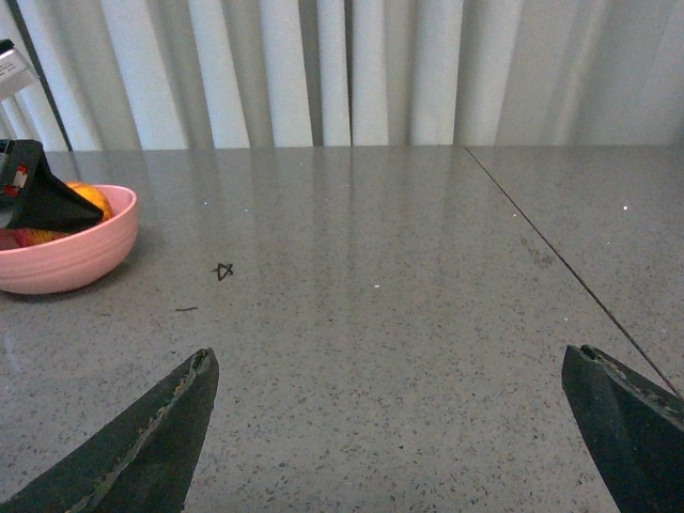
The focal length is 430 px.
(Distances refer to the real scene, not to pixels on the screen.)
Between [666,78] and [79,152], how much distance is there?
0.973 metres

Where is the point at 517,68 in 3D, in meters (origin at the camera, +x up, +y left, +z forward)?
(0.305, -0.277, 0.669)

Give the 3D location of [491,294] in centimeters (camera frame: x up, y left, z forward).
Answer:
(-2.6, -11.7, 33.4)

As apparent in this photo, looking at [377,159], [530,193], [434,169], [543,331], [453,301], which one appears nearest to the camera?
[543,331]

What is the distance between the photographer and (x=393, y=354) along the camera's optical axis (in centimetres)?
27.6

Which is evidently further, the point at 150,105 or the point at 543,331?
the point at 150,105

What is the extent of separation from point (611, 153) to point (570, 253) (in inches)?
15.05

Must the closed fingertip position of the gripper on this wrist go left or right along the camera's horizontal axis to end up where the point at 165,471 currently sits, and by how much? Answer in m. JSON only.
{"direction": "left", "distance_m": 0.040}

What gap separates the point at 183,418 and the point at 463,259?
0.332 meters

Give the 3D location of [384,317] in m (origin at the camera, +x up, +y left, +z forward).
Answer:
(-0.041, -0.030, 0.310)

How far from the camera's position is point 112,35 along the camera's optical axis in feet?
2.064

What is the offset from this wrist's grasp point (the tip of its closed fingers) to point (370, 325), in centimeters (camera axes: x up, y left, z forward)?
(-2.3, -1.2, 20.2)

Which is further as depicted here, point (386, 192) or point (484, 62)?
point (484, 62)

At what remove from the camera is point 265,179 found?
0.581 meters

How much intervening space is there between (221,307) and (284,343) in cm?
6.7

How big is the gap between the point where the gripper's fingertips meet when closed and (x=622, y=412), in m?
0.050

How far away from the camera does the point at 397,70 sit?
675mm

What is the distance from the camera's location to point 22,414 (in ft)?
0.780

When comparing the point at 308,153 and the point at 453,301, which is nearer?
the point at 453,301

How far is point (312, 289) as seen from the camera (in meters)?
0.344

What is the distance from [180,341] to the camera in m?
0.289

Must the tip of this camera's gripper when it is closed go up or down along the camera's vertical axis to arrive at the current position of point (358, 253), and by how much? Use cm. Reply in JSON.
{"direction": "up", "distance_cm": 3.0}

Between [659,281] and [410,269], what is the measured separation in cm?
20.4

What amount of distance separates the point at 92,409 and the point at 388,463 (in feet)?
0.552

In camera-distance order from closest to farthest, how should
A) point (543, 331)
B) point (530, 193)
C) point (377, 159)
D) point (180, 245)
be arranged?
point (543, 331) < point (180, 245) < point (530, 193) < point (377, 159)

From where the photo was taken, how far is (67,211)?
0.327 metres

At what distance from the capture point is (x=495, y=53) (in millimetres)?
643
